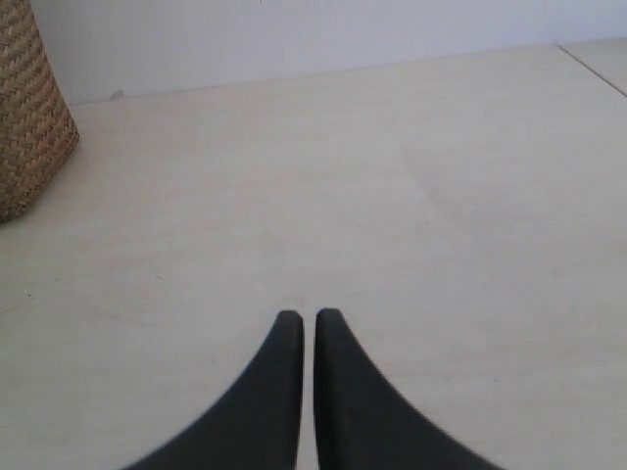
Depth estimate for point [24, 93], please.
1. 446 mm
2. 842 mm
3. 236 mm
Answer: 1. 446 mm
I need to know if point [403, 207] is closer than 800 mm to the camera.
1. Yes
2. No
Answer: 1. Yes
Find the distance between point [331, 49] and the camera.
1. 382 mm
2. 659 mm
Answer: 2. 659 mm
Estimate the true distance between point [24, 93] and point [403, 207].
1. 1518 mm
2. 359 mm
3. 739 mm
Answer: 2. 359 mm
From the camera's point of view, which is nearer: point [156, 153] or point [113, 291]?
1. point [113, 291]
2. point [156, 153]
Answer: 1. point [113, 291]
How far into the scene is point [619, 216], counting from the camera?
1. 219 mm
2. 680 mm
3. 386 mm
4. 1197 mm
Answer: 3. 386 mm
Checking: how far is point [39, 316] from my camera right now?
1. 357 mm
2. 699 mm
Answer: 1. 357 mm
